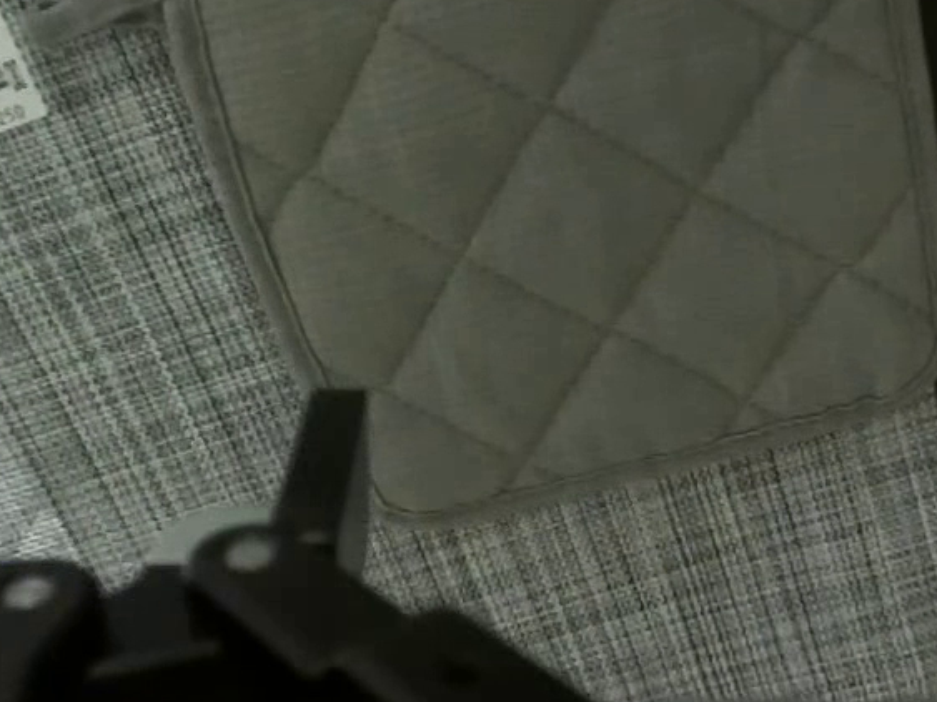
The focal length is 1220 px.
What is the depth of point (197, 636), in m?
0.111
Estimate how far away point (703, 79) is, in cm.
36.3
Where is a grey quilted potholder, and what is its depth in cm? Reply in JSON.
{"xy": [546, 47], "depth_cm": 35.7}
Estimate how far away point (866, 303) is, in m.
0.392
